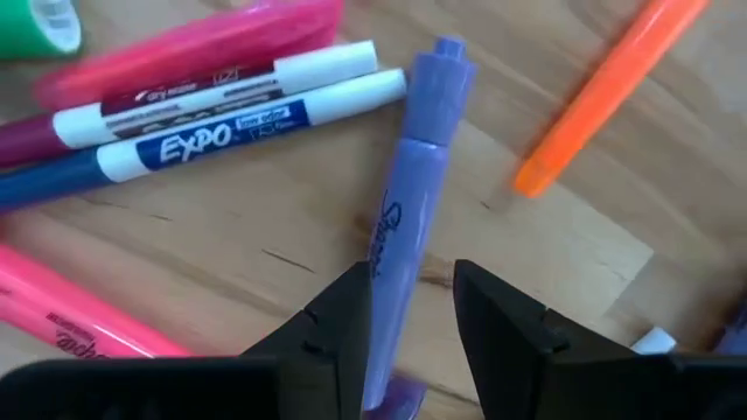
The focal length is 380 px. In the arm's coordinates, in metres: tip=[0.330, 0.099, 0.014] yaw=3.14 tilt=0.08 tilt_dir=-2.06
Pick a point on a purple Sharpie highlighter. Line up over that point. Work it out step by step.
Purple Sharpie highlighter: pixel (410, 233)
Going straight down, the gripper lands at: (412, 261)
Offset right in the picture: about -0.001 m
Offset up in the picture: about 0.009 m
Picture right, in the arm's axes = (cos(yaw), sin(yaw)) = (cos(3.14), sin(3.14)) = (-1.000, 0.002)
Picture up, in the arm's axes = (-sin(yaw), cos(yaw)) = (-0.002, -1.000)
Move = offset right * picture right + offset up * picture up = -0.001 * (-1.000, 0.002) + 0.009 * (-0.002, -1.000) = (0.001, -0.009) m
Goal = tip + move = (0.330, 0.099) + (0.001, -0.009) = (0.331, 0.090) m
Length of the move = sqrt(0.001^2 + (-0.009)^2) = 0.009 m
Lined up before moving (within 0.02 m)? 0.009 < 0.02, so yes
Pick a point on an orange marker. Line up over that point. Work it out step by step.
Orange marker: pixel (613, 86)
Going straight down, the gripper lands at: (412, 261)
Offset right in the picture: about 0.062 m
Offset up in the picture: about 0.052 m
Picture right, in the arm's axes = (cos(yaw), sin(yaw)) = (cos(3.14), sin(3.14)) = (-1.000, 0.002)
Picture up, in the arm's axes = (-sin(yaw), cos(yaw)) = (-0.002, -1.000)
Move = offset right * picture right + offset up * picture up = 0.062 * (-1.000, 0.002) + 0.052 * (-0.002, -1.000) = (-0.062, -0.052) m
Goal = tip + move = (0.330, 0.099) + (-0.062, -0.052) = (0.268, 0.047) m
Length of the move = sqrt((-0.062)^2 + (-0.052)^2) = 0.081 m
Lined up before moving (within 0.02 m)? 0.081 >= 0.02, so no
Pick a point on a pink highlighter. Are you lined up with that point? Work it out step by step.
Pink highlighter: pixel (187, 53)
Going straight down, the gripper lands at: (412, 261)
Offset right in the picture: about -0.062 m
Offset up in the picture: about 0.061 m
Picture right, in the arm's axes = (cos(yaw), sin(yaw)) = (cos(3.14), sin(3.14)) = (-1.000, 0.002)
Picture up, in the arm's axes = (-sin(yaw), cos(yaw)) = (-0.002, -1.000)
Move = offset right * picture right + offset up * picture up = -0.062 * (-1.000, 0.002) + 0.061 * (-0.002, -1.000) = (0.062, -0.061) m
Goal = tip + move = (0.330, 0.099) + (0.062, -0.061) = (0.392, 0.038) m
Length of the move = sqrt(0.062^2 + (-0.061)^2) = 0.087 m
Lined up (within 0.02 m)? 0.087 >= 0.02, so no
